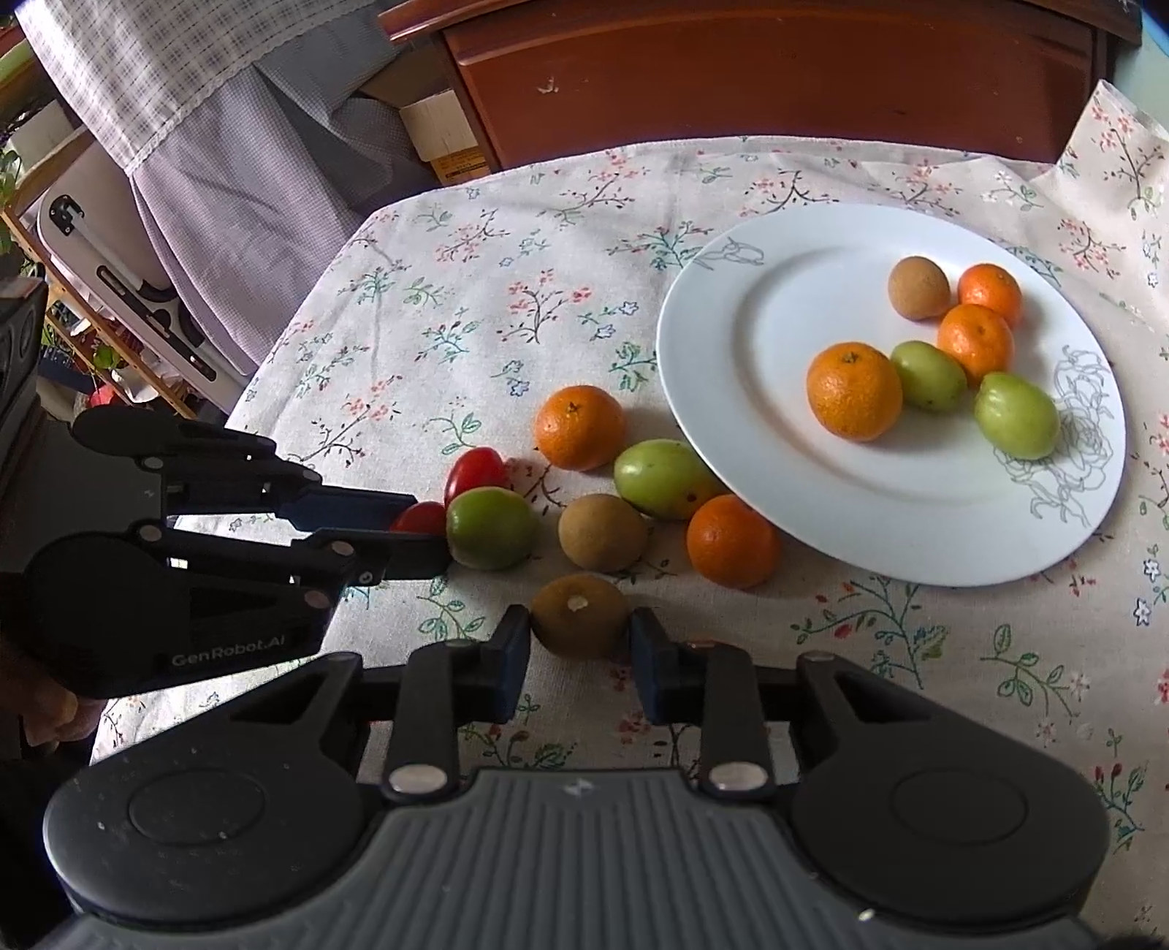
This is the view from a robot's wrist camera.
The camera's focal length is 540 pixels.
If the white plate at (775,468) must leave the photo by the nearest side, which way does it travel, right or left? right
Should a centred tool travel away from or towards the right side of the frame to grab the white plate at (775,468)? towards
